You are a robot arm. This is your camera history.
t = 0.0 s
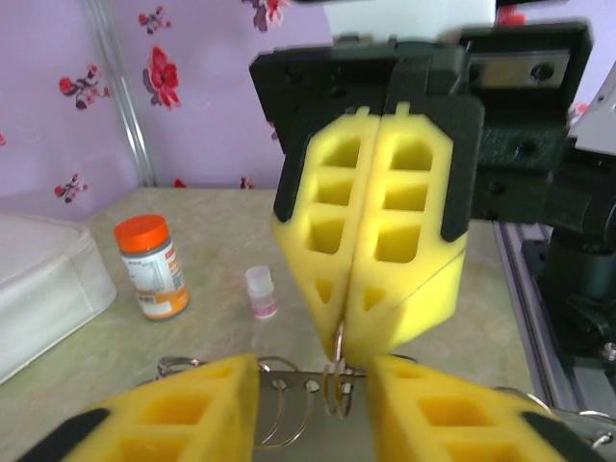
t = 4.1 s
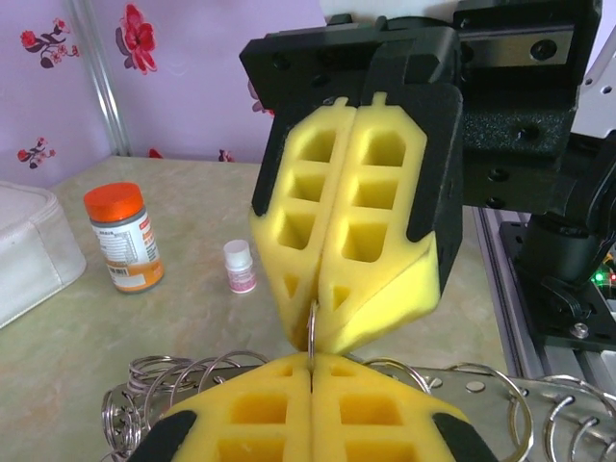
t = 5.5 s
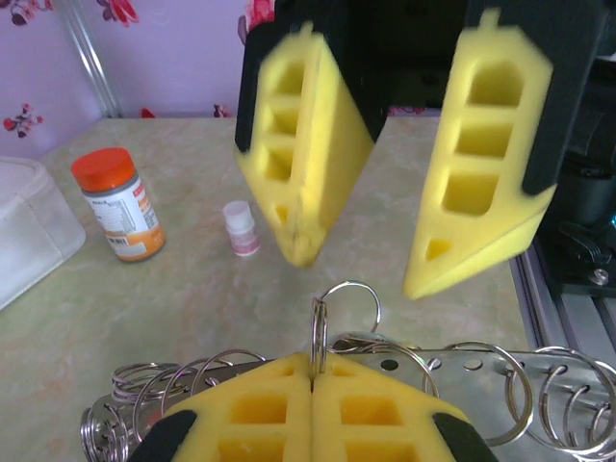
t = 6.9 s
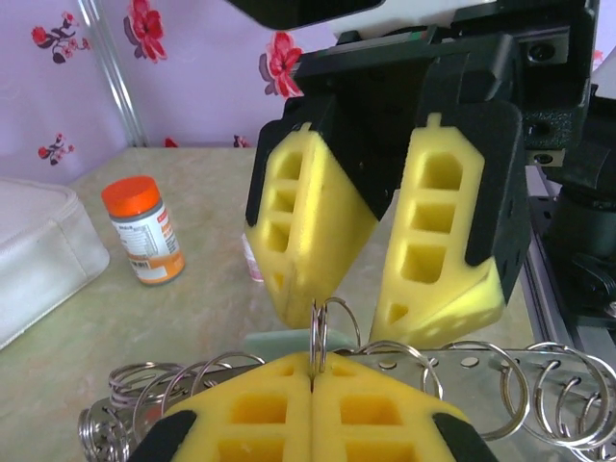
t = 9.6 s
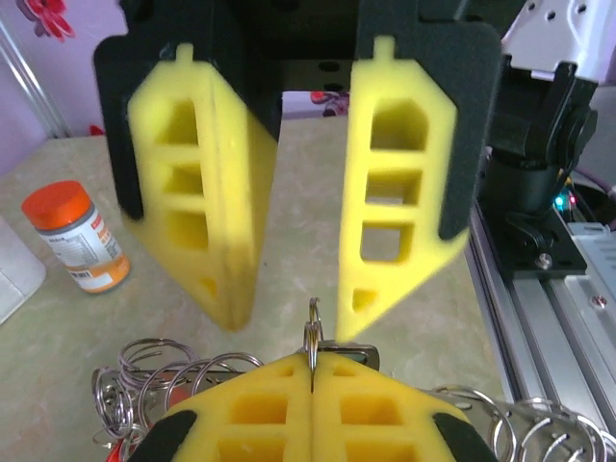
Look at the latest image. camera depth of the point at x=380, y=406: 7.1 centimetres
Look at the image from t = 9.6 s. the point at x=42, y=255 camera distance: 45.2 centimetres
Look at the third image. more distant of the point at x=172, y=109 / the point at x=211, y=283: the point at x=172, y=109
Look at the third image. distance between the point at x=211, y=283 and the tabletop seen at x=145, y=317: 6.6 centimetres
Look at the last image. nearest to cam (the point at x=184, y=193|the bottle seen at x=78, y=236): the point at x=184, y=193
